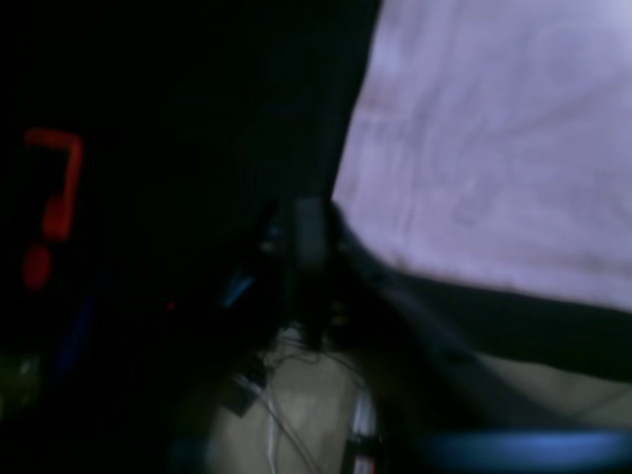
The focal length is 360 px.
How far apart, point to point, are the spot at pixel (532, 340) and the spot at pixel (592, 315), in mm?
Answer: 44
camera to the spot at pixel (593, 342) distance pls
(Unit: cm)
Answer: 23.2
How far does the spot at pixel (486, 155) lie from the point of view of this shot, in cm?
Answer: 23.5
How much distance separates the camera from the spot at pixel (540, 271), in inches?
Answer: 9.1
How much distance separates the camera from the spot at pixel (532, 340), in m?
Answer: 0.227
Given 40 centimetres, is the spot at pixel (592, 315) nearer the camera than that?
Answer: yes
